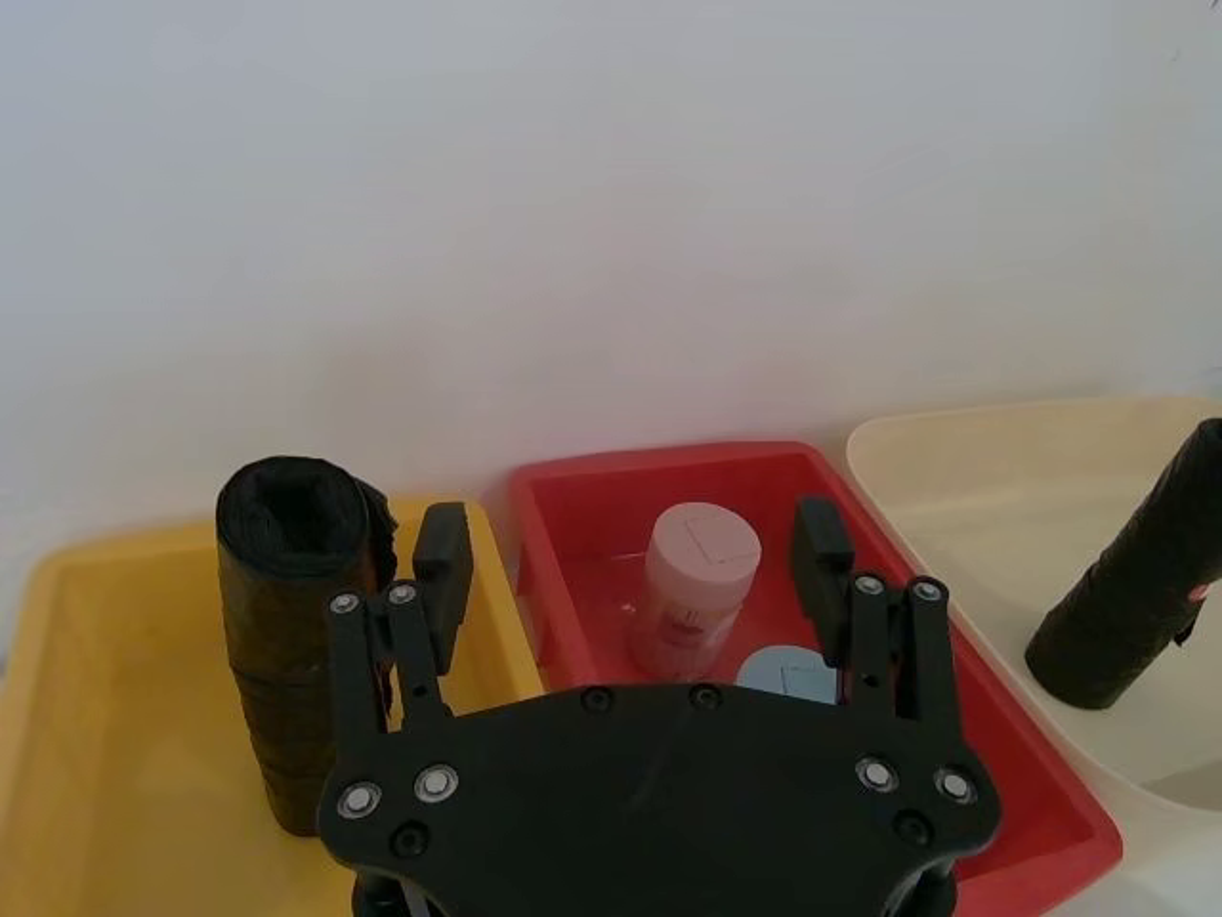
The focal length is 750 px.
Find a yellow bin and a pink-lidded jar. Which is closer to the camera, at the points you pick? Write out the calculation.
Yellow bin: at (134, 807), depth ~ 29.7 cm
Pink-lidded jar: at (701, 562), depth ~ 34.1 cm
Compare the depths: 29.7 < 34.1
Closer: yellow bin
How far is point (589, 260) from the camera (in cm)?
32.9
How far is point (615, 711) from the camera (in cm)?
12.2
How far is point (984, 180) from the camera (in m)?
0.391
